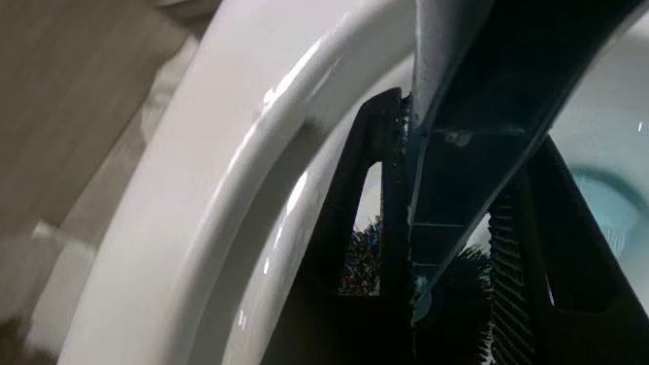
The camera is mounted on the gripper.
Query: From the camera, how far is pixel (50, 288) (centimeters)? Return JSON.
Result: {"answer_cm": 76.3}
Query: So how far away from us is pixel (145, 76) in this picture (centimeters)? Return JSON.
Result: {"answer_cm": 76.1}
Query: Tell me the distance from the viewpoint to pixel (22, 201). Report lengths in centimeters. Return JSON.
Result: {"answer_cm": 73.7}
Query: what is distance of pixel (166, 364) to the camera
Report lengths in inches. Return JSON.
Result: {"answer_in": 10.5}
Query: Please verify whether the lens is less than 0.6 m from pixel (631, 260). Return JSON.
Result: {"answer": true}
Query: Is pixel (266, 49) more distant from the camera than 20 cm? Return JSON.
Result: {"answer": true}
